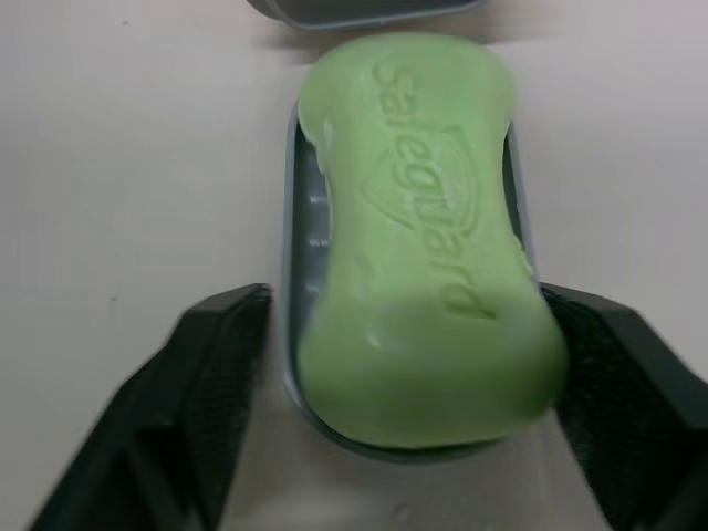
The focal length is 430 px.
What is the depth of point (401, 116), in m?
0.083
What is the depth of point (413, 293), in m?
0.072
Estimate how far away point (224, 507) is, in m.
0.072
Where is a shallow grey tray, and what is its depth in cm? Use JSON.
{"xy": [305, 231], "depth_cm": 9.7}
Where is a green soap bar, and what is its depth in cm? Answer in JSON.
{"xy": [431, 347], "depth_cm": 6.9}
